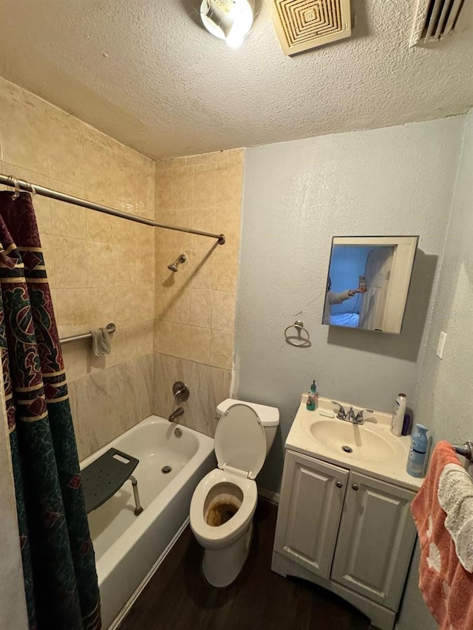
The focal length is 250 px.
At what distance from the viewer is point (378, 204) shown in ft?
4.29

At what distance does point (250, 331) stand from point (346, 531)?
3.73 feet

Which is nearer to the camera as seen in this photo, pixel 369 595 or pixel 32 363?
pixel 32 363

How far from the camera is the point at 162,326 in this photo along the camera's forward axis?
201 centimetres

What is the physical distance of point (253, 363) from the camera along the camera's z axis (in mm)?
1719

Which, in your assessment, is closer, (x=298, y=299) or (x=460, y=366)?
(x=460, y=366)

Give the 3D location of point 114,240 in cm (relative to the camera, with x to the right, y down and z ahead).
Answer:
(-80, -49, 164)

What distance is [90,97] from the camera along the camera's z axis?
1146mm

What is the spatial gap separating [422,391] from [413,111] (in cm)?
131

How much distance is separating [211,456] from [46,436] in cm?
141

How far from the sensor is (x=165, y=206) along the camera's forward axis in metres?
1.87

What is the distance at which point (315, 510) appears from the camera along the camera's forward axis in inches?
48.1

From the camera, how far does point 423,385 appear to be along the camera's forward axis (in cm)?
123

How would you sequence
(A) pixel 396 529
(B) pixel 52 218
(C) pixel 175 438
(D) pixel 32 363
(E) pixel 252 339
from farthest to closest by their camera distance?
(C) pixel 175 438 → (E) pixel 252 339 → (B) pixel 52 218 → (A) pixel 396 529 → (D) pixel 32 363

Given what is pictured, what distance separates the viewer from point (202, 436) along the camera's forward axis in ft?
6.37

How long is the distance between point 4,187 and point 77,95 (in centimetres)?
54

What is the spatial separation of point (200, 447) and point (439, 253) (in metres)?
1.90

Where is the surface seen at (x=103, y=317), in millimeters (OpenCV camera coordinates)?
(-877, 15, 1640)

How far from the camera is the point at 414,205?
124 cm

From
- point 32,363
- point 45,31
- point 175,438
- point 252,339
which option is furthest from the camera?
point 175,438

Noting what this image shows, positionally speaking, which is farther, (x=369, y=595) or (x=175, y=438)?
(x=175, y=438)

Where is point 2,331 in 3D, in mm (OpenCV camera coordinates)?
(-516, 38, 547)

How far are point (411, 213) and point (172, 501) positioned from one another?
2.03 meters
